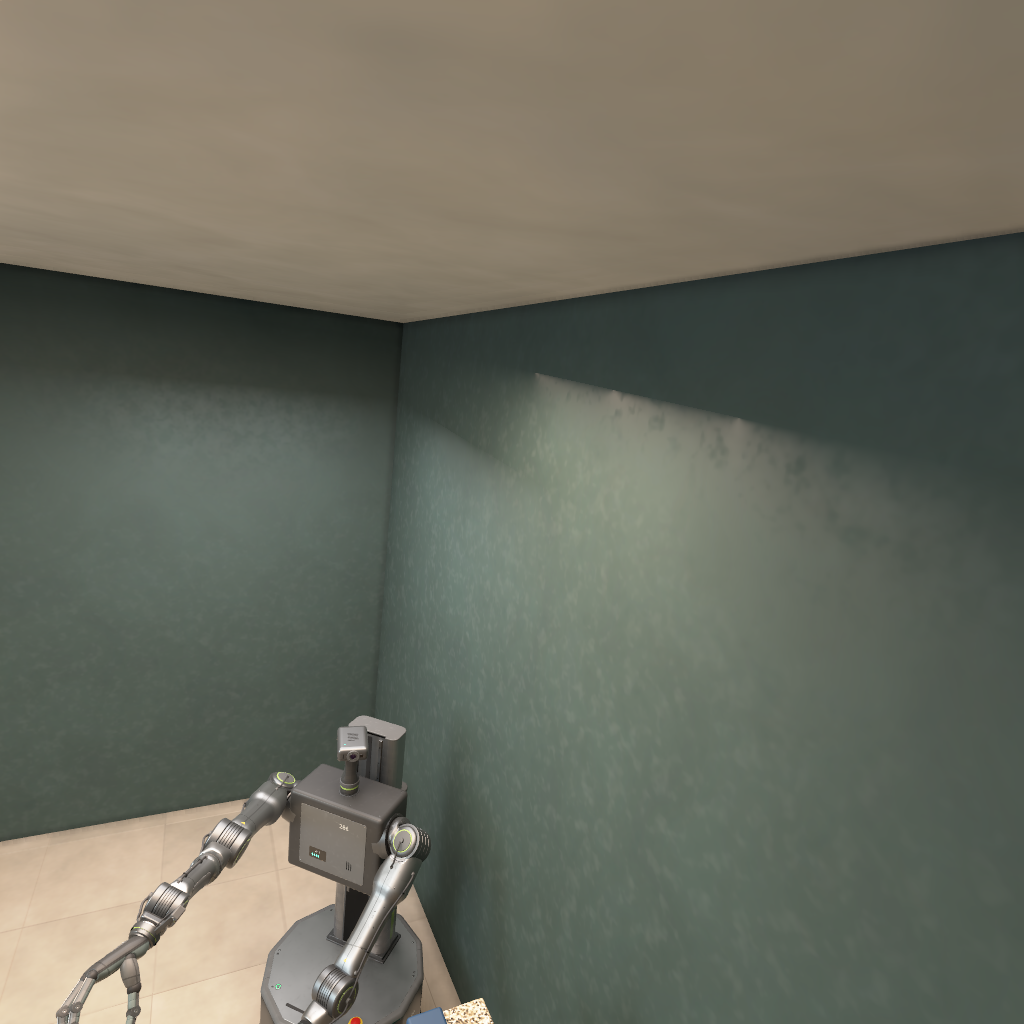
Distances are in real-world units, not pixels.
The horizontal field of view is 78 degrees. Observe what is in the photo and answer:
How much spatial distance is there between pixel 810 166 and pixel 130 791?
3931 mm

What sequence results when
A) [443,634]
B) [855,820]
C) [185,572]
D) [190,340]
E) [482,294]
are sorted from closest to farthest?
[855,820] → [482,294] → [443,634] → [190,340] → [185,572]

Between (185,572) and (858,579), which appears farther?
(185,572)

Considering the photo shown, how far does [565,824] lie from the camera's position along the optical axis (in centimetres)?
183.9

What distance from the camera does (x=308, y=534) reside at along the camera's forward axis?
133.74 inches

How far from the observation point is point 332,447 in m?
3.35

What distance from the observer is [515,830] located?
2124mm

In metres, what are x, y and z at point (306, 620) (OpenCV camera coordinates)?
(-1.135, 0.599, 3.496)

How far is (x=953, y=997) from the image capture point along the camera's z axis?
89.8 cm

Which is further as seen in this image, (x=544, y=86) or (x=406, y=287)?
(x=406, y=287)

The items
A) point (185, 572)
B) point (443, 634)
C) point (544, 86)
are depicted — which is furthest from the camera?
point (185, 572)

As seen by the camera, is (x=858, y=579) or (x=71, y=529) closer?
(x=858, y=579)

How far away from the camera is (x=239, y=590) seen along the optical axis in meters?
3.31

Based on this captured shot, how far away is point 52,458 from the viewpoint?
111.47 inches

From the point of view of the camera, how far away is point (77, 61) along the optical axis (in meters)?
0.64

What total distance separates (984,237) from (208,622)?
3.41 m

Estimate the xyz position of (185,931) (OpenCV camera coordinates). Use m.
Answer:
(-1.400, 1.799, 2.713)

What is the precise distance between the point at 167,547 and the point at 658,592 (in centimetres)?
261.1

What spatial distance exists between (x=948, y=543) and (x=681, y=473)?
579 millimetres

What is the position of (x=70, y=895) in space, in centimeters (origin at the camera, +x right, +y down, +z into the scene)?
(-197.2, 171.3, 282.6)

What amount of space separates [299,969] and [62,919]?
1206 millimetres

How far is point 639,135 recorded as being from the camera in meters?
0.67

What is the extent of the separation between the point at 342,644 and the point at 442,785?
1.18 m
